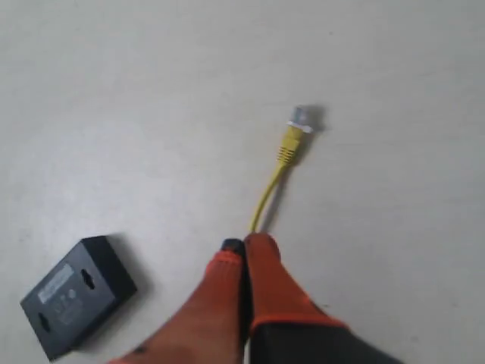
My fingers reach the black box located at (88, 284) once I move 0.113 m left, 0.105 m down and 0.130 m forward.
